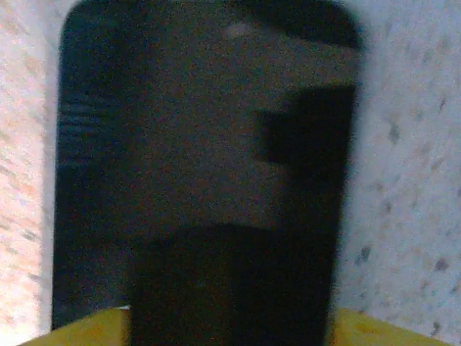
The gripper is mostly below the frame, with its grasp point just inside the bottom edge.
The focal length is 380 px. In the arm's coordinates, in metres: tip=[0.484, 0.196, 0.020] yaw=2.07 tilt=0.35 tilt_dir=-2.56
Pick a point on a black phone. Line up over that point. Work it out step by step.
Black phone: at (203, 136)
Where the gripper would land: (230, 312)
Offset right in the image ≈ -0.006 m
Offset up in the image ≈ 0.048 m
Image right, in the arm's axes = (cos(yaw), sin(yaw)) = (cos(2.07), sin(2.07)) = (-0.479, 0.878)
Image up, in the arm's axes = (-sin(yaw), cos(yaw)) = (-0.878, -0.479)
Move = offset right · image right + offset up · image up = -0.006 · (-0.479, 0.878) + 0.048 · (-0.878, -0.479) = (-0.039, -0.028) m
New position = tip + move = (0.484, 0.196) + (-0.039, -0.028) = (0.445, 0.168) m
Length of the move = √((-0.039)² + (-0.028)²) = 0.048 m
Lined up before moving (within 0.02 m)? 0.048 ≥ 0.02, so no
